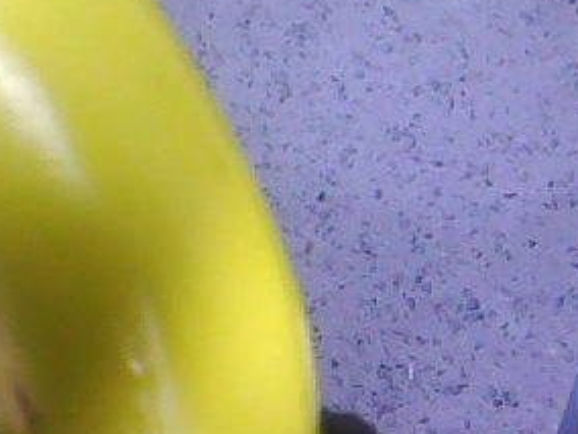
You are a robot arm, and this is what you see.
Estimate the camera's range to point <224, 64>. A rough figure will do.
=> 26 cm
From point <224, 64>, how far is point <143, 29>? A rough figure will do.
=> 17 cm
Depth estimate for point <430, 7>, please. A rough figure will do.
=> 27 cm
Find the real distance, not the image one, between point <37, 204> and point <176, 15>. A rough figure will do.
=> 18 cm
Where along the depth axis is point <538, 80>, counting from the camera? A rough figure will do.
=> 28 cm
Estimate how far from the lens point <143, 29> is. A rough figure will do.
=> 9 cm
